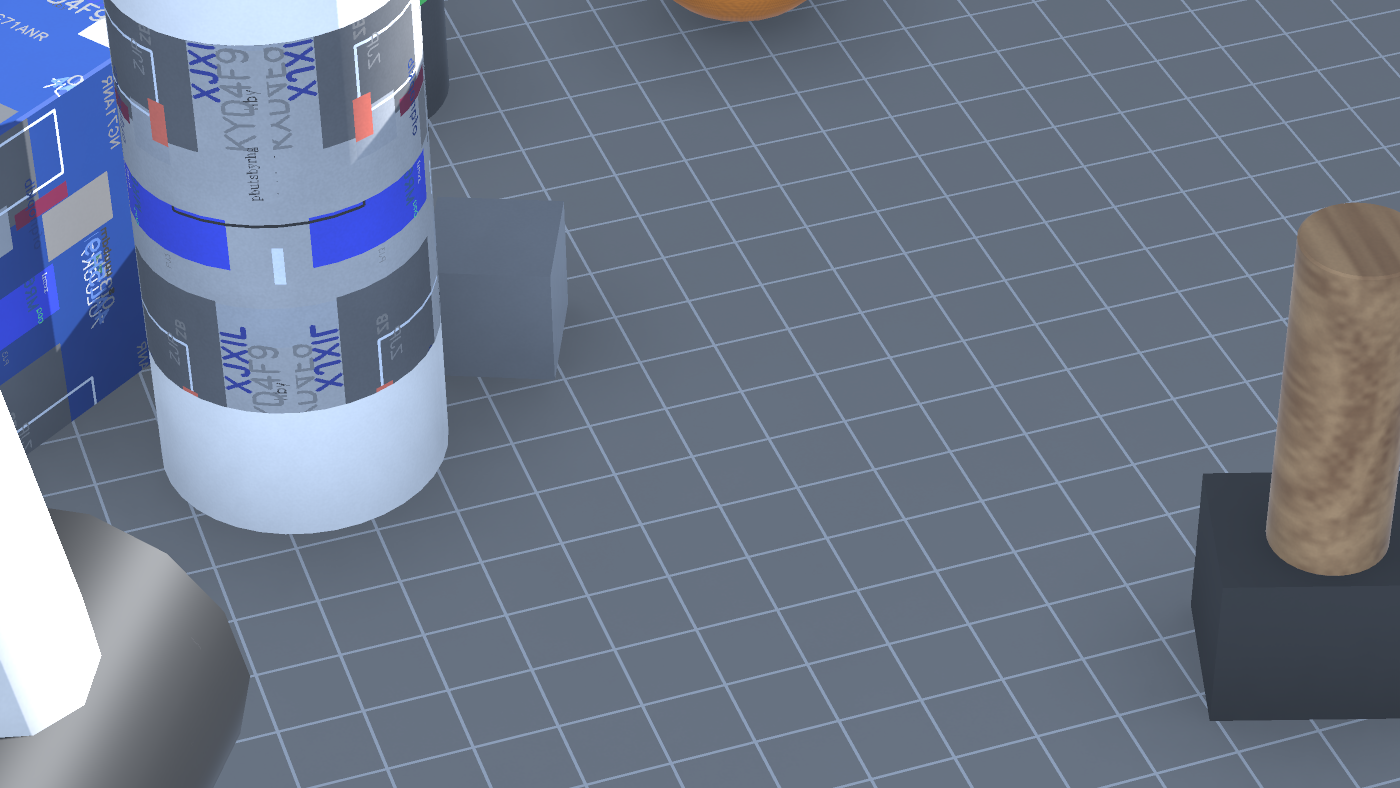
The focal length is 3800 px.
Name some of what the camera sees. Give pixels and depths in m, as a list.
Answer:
- cylinder (1339, 394): 0.865 m

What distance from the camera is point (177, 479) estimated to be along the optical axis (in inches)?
39.02

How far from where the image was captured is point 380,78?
911 millimetres

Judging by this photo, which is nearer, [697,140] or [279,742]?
[279,742]

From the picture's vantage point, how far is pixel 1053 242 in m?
1.077

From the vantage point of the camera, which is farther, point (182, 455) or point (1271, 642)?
point (182, 455)

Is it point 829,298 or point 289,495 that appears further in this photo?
point 829,298

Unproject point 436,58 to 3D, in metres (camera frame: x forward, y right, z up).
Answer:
(1.122, -0.078, 0.099)

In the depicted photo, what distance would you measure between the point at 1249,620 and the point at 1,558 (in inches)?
14.13

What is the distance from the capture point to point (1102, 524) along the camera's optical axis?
3.217 feet

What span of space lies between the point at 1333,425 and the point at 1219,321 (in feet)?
0.587

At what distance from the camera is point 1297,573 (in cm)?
90.0

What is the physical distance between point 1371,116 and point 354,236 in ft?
1.135

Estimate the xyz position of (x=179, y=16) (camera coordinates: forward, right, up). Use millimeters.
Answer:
(886, -121, 88)

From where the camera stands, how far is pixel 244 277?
0.930 m

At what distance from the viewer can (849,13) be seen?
117.1cm

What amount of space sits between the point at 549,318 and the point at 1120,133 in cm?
20.1

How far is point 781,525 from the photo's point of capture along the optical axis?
3.220ft
